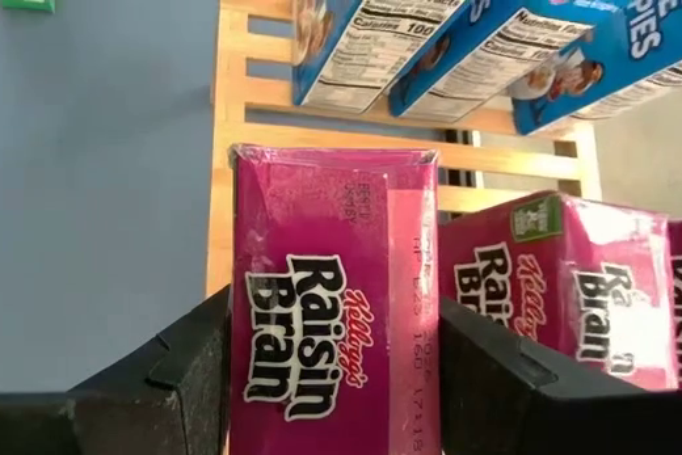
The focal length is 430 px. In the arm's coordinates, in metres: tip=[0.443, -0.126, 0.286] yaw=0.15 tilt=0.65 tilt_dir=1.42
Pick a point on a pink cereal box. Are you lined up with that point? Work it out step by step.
Pink cereal box: at (328, 302)
Where the gripper would land, going straight down: (334, 307)
Gap right in the image ≈ -0.010 m
Gap up in the image ≈ -0.001 m
Image right, in the arm's axes = (cos(yaw), sin(yaw)) = (cos(0.15), sin(0.15)) = (0.989, 0.149)
Image up, in the arm's axes = (-sin(yaw), cos(yaw)) = (-0.149, 0.989)
Move = gap right × image right + gap up × image up = -0.010 × (0.989, 0.149) + (-0.001) × (-0.149, 0.989) = (-0.010, -0.002) m
Target = tip + move = (0.443, -0.126) + (-0.010, -0.002) = (0.433, -0.128) m
Length of the move = √((-0.010)² + (-0.002)²) = 0.010 m
Lined up (within 0.02 m)? 0.010 < 0.02, so yes
